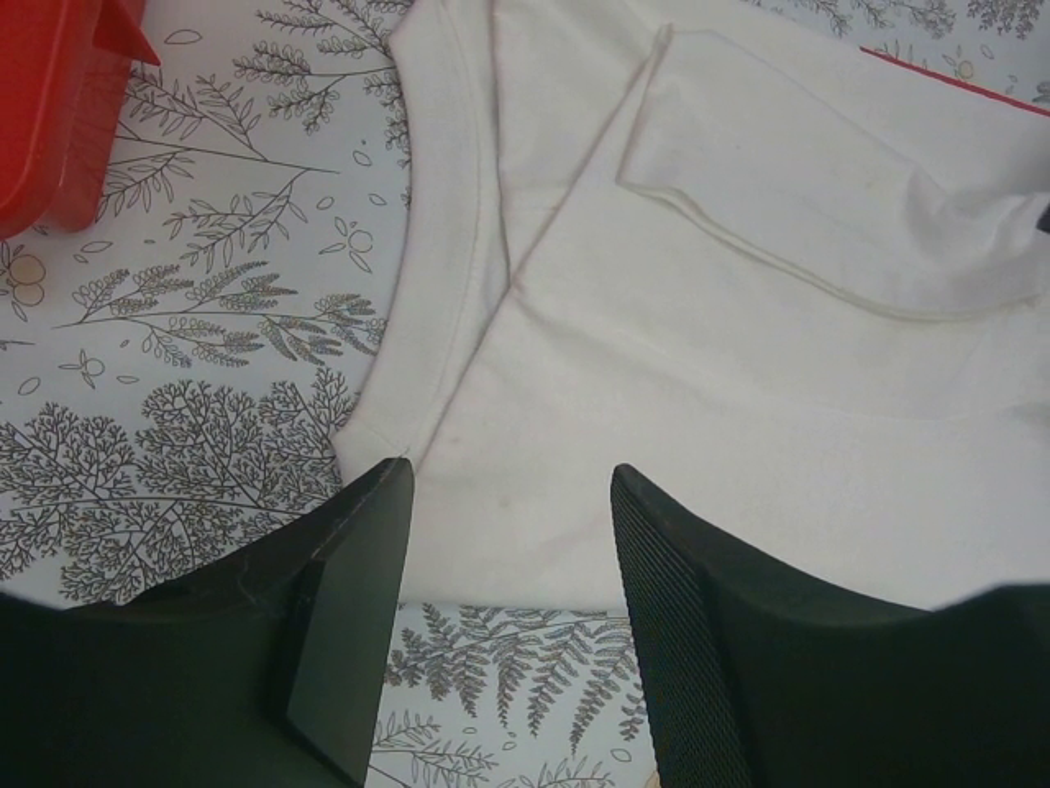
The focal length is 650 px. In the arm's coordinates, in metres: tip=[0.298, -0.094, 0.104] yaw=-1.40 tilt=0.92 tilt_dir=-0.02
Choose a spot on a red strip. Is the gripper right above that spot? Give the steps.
Red strip: at (957, 82)
Where the gripper would land: (450, 454)
Gap right in the picture ≈ 0.222 m
Gap up in the picture ≈ 0.162 m
Picture right, in the arm's axes = (cos(yaw), sin(yaw)) = (cos(-1.40), sin(-1.40)) = (0.170, -0.985)
Picture up, in the arm's axes = (-sin(yaw), cos(yaw)) = (0.985, 0.170)
Move = gap right × picture right + gap up × picture up = 0.222 × (0.170, -0.985) + 0.162 × (0.985, 0.170) = (0.197, -0.191) m
New position = tip + move = (0.298, -0.094) + (0.197, -0.191) = (0.495, -0.285) m
Distance to move = √(0.197² + (-0.191)²) = 0.274 m
Lined up (within 0.02 m)? 0.274 ≥ 0.02, so no
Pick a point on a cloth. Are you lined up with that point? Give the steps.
Cloth: at (822, 426)
Where the gripper would land: (450, 454)
Gap right in the picture ≈ 0.147 m
Gap up in the picture ≈ 0.010 m
Picture right, in the arm's axes = (cos(yaw), sin(yaw)) = (cos(-1.40), sin(-1.40)) = (0.170, -0.985)
Picture up, in the arm's axes = (-sin(yaw), cos(yaw)) = (0.985, 0.170)
Move = gap right × picture right + gap up × picture up = 0.147 × (0.170, -0.985) + 0.010 × (0.985, 0.170) = (0.035, -0.143) m
New position = tip + move = (0.298, -0.094) + (0.035, -0.143) = (0.333, -0.237) m
Distance to move = √(0.035² + (-0.143)²) = 0.147 m
Lined up (within 0.02 m)? 0.147 ≥ 0.02, so no
